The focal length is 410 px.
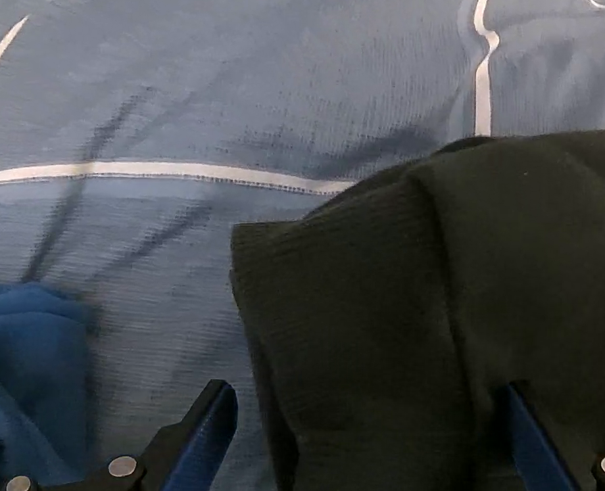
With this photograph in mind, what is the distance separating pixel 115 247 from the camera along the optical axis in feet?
0.544

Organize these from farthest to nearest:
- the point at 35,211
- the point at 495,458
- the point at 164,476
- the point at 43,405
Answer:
the point at 35,211 → the point at 43,405 → the point at 495,458 → the point at 164,476

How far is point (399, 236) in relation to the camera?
99 millimetres

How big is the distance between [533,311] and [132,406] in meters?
0.144

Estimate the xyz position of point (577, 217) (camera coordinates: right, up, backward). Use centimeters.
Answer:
(7.9, 1.0, -9.9)

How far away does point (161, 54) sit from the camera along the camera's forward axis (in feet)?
0.615

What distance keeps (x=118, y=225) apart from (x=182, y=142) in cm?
4.6

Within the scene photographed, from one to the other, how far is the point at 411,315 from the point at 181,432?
0.063m

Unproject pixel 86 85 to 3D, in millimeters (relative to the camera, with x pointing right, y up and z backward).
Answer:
(-118, 85, -182)

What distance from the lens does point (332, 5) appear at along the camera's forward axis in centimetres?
20.5

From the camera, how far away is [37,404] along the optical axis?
117 mm

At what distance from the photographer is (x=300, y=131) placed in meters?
0.175

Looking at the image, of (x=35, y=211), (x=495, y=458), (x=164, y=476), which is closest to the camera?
(x=164, y=476)

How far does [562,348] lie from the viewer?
94 mm

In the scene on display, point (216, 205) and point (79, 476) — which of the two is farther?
point (216, 205)

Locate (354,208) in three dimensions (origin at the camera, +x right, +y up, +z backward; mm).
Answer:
(13, 10, -104)

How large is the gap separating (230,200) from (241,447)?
10.0cm

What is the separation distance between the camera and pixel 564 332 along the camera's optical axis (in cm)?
9.4

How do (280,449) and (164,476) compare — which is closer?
(164,476)

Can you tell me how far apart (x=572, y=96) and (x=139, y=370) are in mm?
267

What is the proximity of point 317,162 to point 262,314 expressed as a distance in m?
0.092

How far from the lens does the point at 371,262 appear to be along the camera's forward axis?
3.94 inches

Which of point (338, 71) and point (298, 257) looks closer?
point (298, 257)
